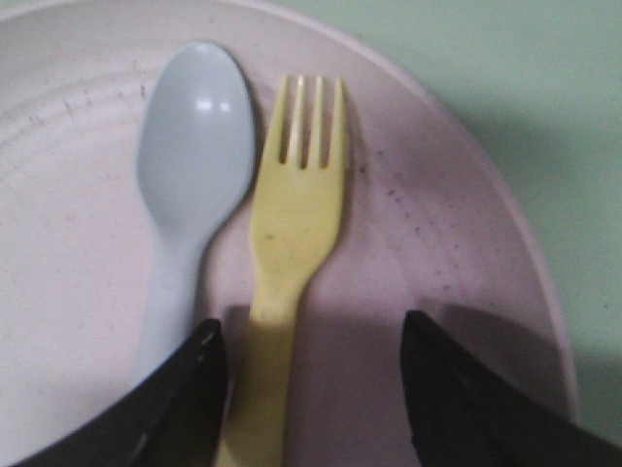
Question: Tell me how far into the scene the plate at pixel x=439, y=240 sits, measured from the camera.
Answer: About 13.5 cm.

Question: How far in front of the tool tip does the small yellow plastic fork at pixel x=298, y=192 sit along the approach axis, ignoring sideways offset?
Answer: About 2.9 cm.

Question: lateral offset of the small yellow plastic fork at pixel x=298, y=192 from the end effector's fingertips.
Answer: Left: 0.6 cm.

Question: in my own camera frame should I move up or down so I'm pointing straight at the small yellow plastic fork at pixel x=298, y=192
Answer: Up.

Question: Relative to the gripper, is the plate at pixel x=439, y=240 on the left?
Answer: No.

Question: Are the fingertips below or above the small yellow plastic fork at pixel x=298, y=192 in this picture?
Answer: Below.

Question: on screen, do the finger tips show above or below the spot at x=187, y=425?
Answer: Above.

